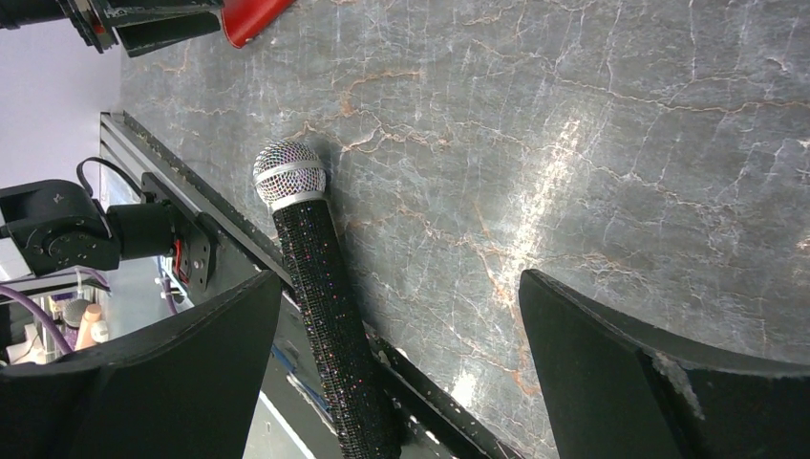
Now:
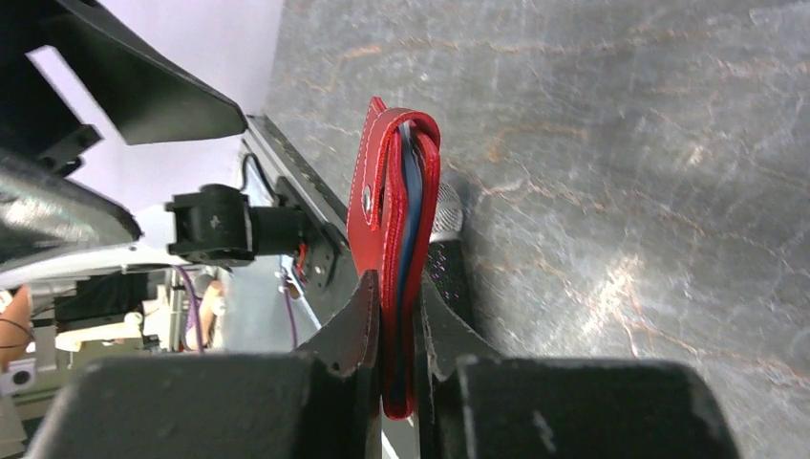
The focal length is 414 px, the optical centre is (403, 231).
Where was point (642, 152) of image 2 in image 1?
[471, 82]
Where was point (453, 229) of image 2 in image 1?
[314, 188]
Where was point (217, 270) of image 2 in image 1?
[93, 292]
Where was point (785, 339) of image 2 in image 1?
[599, 232]
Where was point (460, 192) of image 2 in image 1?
[320, 152]
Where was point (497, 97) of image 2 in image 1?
[342, 50]
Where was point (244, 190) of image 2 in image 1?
[109, 196]
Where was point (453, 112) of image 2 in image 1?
[305, 73]
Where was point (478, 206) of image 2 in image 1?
[339, 164]
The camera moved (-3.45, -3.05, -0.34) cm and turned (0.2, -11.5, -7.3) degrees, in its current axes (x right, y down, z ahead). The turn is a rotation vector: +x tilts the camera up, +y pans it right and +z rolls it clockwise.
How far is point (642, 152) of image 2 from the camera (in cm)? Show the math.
Same point in image 1: (471, 82)
Lens distortion: small
Corrected for the turn = (471, 82) rotated by (-0.2, 11.5, 7.3) degrees = (580, 91)
Disparity in x = 580 - 642 = -62 px
Pixels from centre = 580 - 403 = 177 px
Depth = (focal length * move right - pixels from centre * move ahead) / disparity = (414 * (-3.45) - 177 * (-0.34)) / (-62) = (-1428.3 - (-60.18)) / (-62) = -1368.12 / (-62) = 22.1 cm
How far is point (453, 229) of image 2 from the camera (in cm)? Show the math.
Same point in image 1: (314, 188)
Lens distortion: small
Corrected for the turn = (314, 188) rotated by (-0.2, 11.5, 7.3) degrees = (404, 185)
Disparity in x = 404 - 453 = -49 px
Pixels from centre = 404 - 403 = 1 px
Depth = (focal length * move right - pixels from centre * move ahead) / disparity = (414 * (-3.45) - 1 * (-0.34)) / (-49) = (-1428.3 - (-0.34)) / (-49) = -1427.96 / (-49) = 29.1 cm
